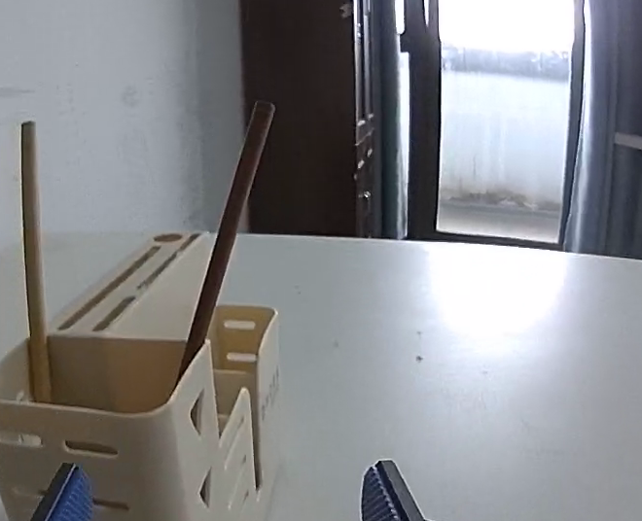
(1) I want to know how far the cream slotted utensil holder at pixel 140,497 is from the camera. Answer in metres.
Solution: 0.17
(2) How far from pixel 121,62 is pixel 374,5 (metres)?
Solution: 1.56
